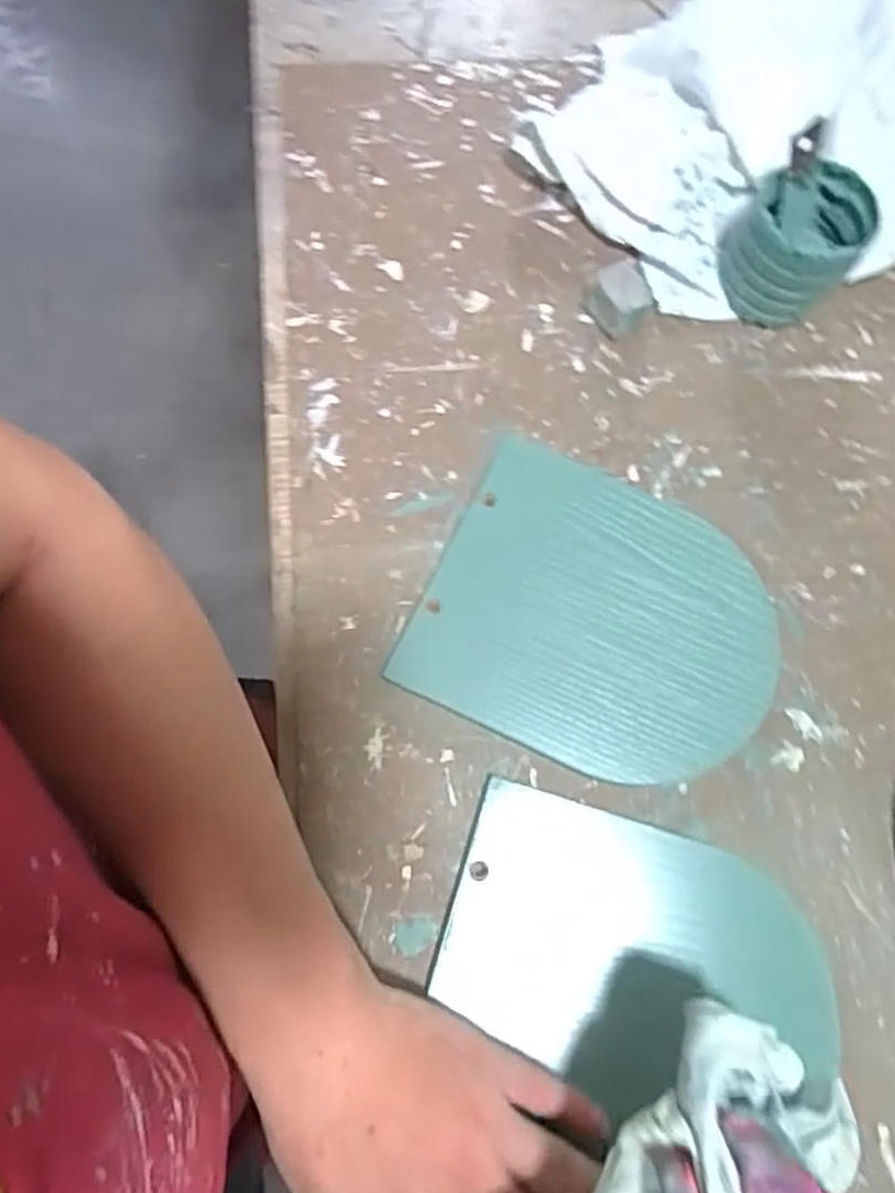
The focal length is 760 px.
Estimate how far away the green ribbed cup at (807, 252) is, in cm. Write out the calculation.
Opposite edges: (855, 173), (734, 313)
Actual size ≈ 10.2 cm
Size in the image = √((855 - 734)² + (313 - 173)²) = 185 px
Depth = focal length × actual size / size in the image = 760 × 10.2 / 185 = 41.9 cm
